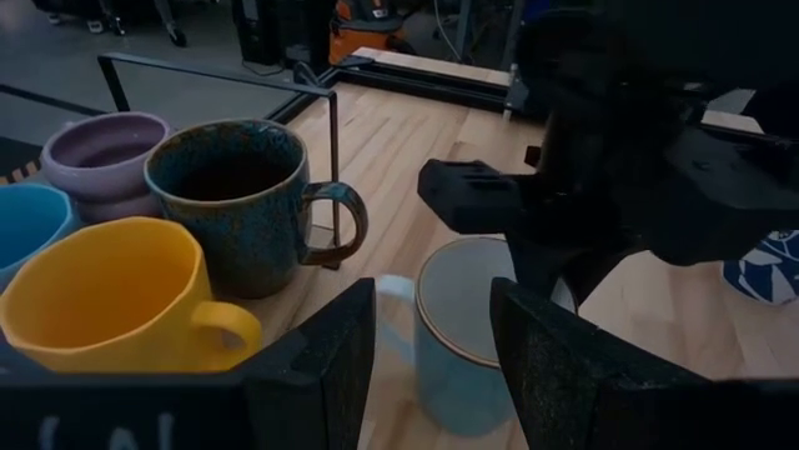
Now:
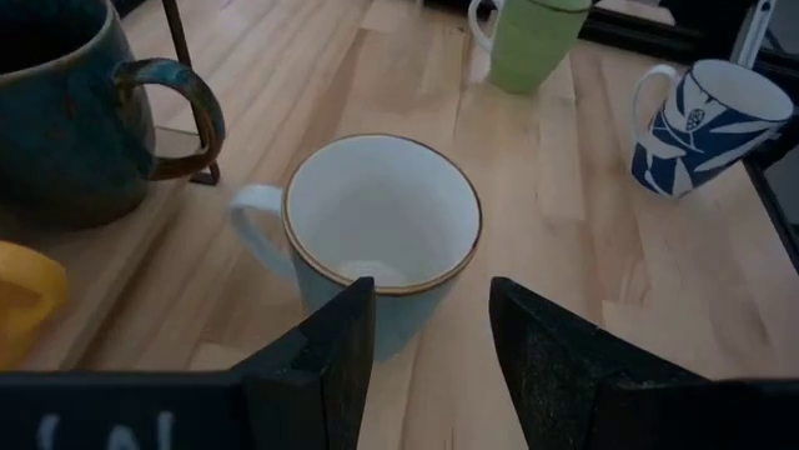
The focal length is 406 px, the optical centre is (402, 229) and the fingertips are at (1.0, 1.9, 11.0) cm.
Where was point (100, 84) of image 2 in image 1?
[294, 199]
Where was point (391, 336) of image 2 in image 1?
[485, 412]
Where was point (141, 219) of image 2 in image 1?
[289, 294]
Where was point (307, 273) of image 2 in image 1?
[428, 341]
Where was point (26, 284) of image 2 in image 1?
[240, 332]
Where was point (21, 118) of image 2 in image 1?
[249, 223]
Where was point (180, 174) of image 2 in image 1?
[326, 262]
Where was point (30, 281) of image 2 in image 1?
[238, 331]
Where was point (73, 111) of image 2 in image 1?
[276, 218]
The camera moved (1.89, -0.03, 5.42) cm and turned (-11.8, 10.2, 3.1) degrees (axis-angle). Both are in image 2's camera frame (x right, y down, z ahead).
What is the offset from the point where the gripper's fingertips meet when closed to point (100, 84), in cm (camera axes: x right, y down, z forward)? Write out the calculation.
Match in image 1: (294, 199)
Lens distortion: small
Without the rotation = (294, 199) rotated by (11.8, -10.2, -3.1) degrees = (202, 116)
Disparity in x = 202 - 100 = 102 px
Pixels from centre = 202 - 402 = -200 px
Depth = (focal length * move right - pixels from centre * move ahead) / disparity = (406 * 1.89 - (-200) * 5.42) / 102 = (767.34 - (-1084)) / 102 = 1851.34 / 102 = 18.2 cm
Right of the camera ~ -13.8 cm
Down from the camera ~ -6.6 cm
From the fingertips = (right, down, depth) - fingertips = (-13.8, -6.6, 18.2) - (1.0, 1.9, 11.0) = (-14.8, -8.5, 7.2) cm
Between the fingers? no
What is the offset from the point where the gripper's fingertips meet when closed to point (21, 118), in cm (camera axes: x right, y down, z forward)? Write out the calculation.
Match in image 1: (249, 223)
Lens distortion: small
Without the rotation = (249, 223) rotated by (11.8, -10.2, -3.1) degrees = (152, 145)
Disparity in x = 152 - 21 = 131 px
Pixels from centre = 152 - 402 = -250 px
Depth = (focal length * move right - pixels from centre * move ahead) / disparity = (406 * 1.89 - (-250) * 5.42) / 131 = (767.34 - (-1355)) / 131 = 2122.34 / 131 = 16.2 cm
Right of the camera ~ -15.4 cm
Down from the camera ~ -4.5 cm
From the fingertips = (right, down, depth) - fingertips = (-15.4, -4.5, 16.2) - (1.0, 1.9, 11.0) = (-16.4, -6.4, 5.2) cm
Between the fingers? no
